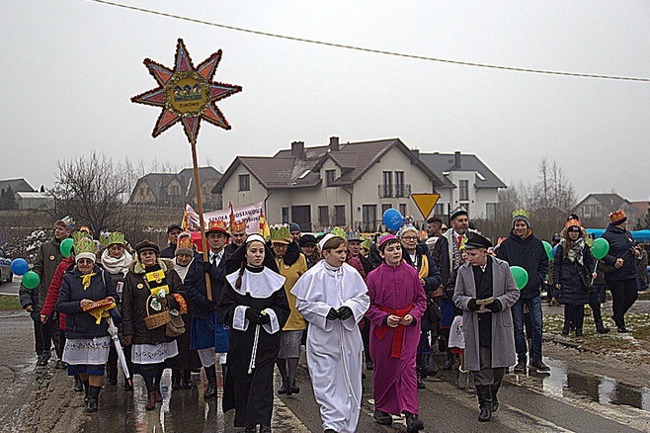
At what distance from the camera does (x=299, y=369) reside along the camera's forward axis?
11.5 meters

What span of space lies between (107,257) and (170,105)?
224 cm

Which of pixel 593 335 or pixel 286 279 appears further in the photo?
pixel 593 335

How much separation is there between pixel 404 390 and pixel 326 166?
181ft

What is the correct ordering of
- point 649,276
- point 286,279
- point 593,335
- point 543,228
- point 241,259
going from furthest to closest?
point 543,228 > point 649,276 > point 593,335 > point 286,279 > point 241,259

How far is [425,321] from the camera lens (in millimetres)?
10597

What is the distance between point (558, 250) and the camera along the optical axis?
1336cm

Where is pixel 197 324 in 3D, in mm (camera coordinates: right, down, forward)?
(-1528, 1292, 9478)

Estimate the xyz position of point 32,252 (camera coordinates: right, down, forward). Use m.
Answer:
(-13.08, 1.61, 35.35)

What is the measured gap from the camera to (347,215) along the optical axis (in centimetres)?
6170

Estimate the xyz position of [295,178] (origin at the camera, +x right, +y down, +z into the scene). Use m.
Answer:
(-2.35, -3.06, 64.20)

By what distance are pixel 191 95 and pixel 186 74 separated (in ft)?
0.92

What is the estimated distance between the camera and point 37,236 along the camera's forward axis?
34.1m

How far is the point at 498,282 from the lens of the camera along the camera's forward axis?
826 centimetres

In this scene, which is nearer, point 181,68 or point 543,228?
point 181,68

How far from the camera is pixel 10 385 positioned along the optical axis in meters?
10.3

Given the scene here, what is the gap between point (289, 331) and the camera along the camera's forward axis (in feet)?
31.7

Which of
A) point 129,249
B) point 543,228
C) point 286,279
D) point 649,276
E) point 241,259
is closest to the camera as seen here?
point 241,259

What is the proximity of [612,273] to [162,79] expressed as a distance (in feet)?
27.6

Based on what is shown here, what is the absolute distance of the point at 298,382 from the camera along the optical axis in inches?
411

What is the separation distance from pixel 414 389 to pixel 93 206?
91.5ft

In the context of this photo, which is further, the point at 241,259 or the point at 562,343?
the point at 562,343

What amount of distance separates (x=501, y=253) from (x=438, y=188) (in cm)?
6156
